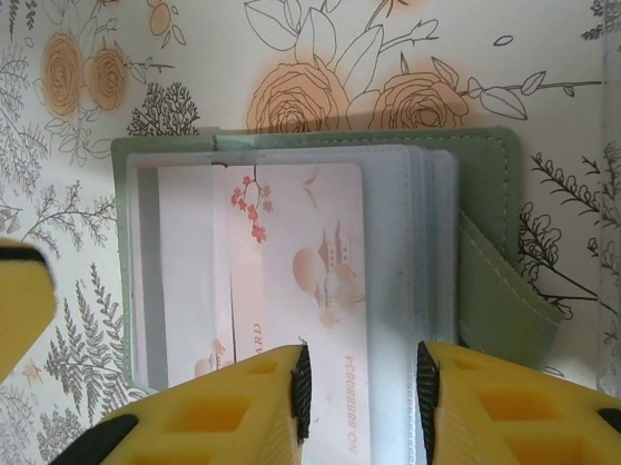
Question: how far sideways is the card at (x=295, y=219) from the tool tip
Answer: left 19 mm

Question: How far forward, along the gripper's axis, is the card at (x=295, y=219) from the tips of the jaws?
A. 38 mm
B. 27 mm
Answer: A.

